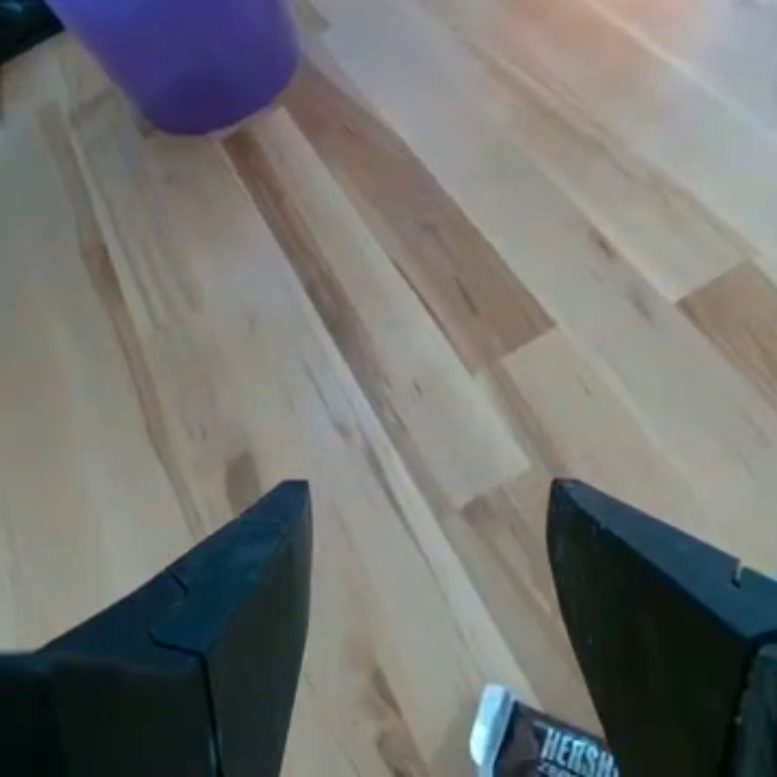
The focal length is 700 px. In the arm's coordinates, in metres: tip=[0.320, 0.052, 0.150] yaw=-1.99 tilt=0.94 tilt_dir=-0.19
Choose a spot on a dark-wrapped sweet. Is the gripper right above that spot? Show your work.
Dark-wrapped sweet: at (544, 743)
Where the gripper would land: (543, 672)
Error right in the picture ≈ -0.001 m
Error up in the picture ≈ -0.022 m
Picture right, in the arm's axes = (cos(yaw), sin(yaw)) = (cos(-1.99), sin(-1.99)) = (-0.407, -0.913)
Picture up, in the arm's axes = (-sin(yaw), cos(yaw)) = (0.913, -0.407)
Move = error right × picture right + error up × picture up = -0.001 × (-0.407, -0.913) + (-0.022) × (0.913, -0.407) = (-0.020, 0.010) m
Target = tip + move = (0.320, 0.052) + (-0.020, 0.010) = (0.300, 0.062) m
Length of the move = √((-0.020)² + 0.010²) = 0.022 m
Lined up (within 0.02 m)? 0.022 ≥ 0.02, so no
